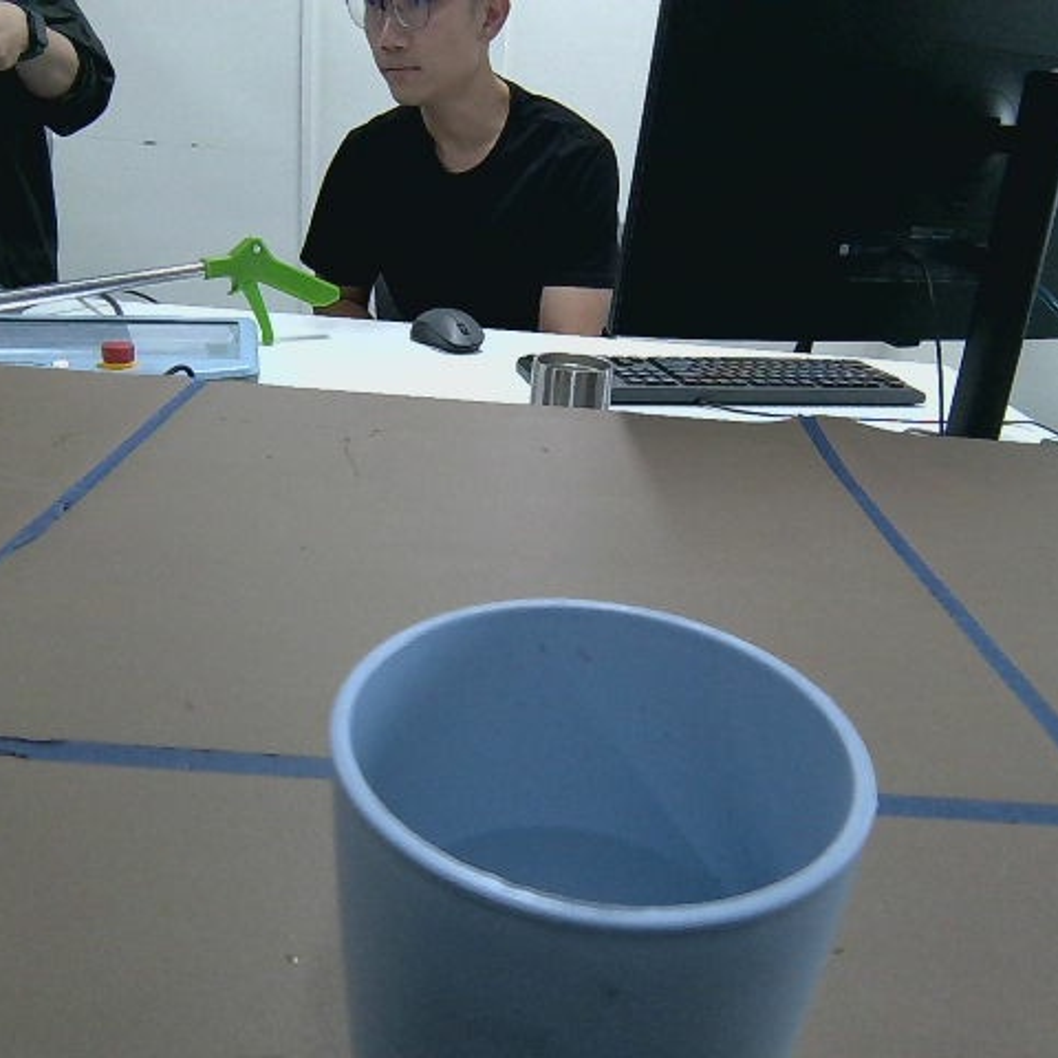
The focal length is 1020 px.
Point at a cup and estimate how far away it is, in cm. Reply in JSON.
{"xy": [605, 816], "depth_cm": 19.3}
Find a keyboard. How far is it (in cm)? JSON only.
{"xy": [644, 380], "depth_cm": 109.9}
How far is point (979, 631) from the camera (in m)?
0.425
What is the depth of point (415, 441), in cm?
59.2
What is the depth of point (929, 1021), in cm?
23.5
